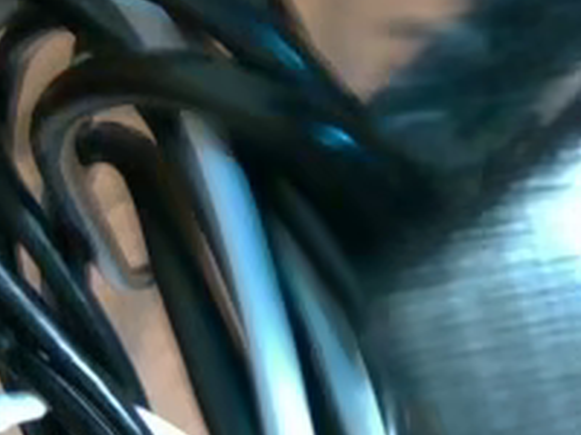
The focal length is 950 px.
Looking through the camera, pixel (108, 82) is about 8.7 centimeters away.
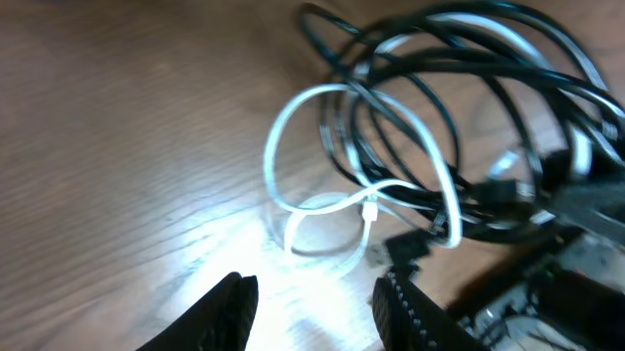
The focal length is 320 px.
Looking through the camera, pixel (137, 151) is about 22.6 centimeters away.
